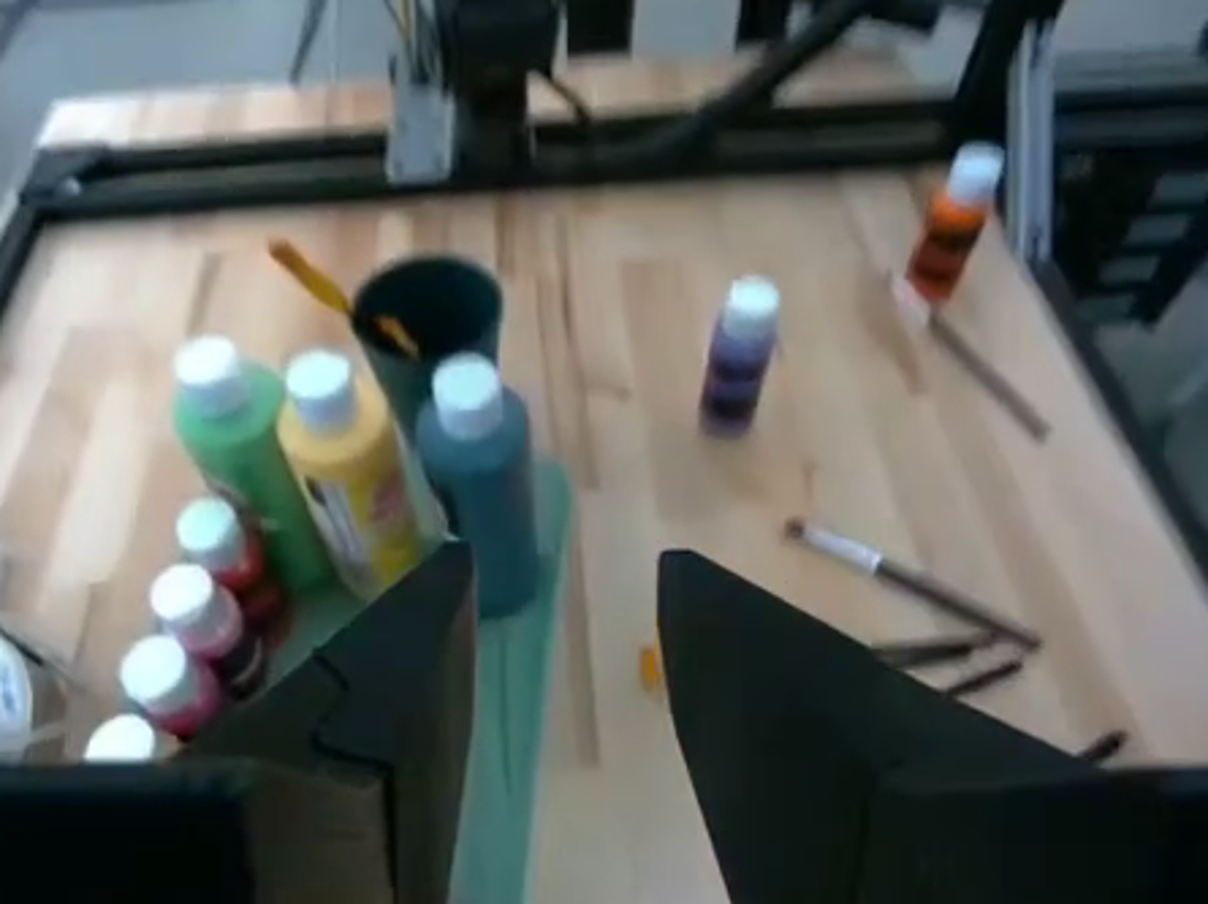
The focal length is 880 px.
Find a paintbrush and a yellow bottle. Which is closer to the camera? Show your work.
Paintbrush: pixel (327, 286), depth ≈ 50.1 cm
Yellow bottle: pixel (332, 424), depth ≈ 36.5 cm
Comparison: 36.5 < 50.1
Closer to the camera: yellow bottle
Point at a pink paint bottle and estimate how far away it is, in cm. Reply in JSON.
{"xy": [169, 682], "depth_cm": 35.1}
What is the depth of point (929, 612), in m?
0.454
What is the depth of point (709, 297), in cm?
60.3
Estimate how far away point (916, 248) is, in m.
0.578
